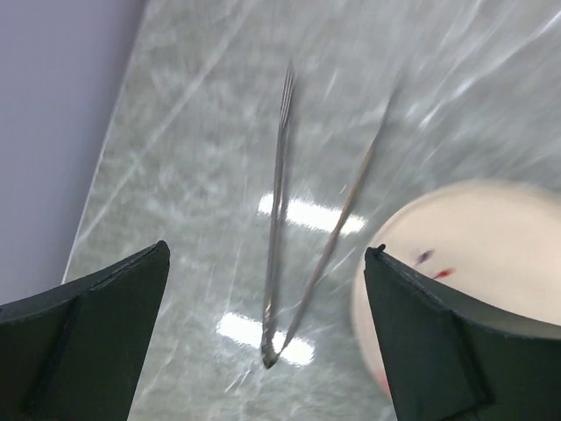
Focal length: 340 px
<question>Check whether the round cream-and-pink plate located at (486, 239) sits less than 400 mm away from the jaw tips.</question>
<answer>yes</answer>
